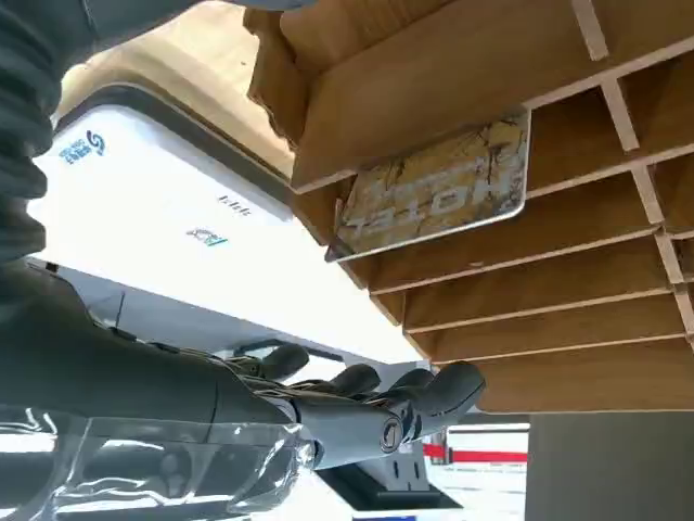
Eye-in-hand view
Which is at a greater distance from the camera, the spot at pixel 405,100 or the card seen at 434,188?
the spot at pixel 405,100
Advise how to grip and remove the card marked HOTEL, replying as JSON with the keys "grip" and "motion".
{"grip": "pinch the exposed edge lightly between the fingertips", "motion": "pull straight out slowly without bending it"}
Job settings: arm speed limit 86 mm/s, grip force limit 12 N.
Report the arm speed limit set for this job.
86 mm/s
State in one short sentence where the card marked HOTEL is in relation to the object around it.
The card is partly inside a slot of the wooden rack, with one end sticking out.
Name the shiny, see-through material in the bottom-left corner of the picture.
Clear plastic wrap
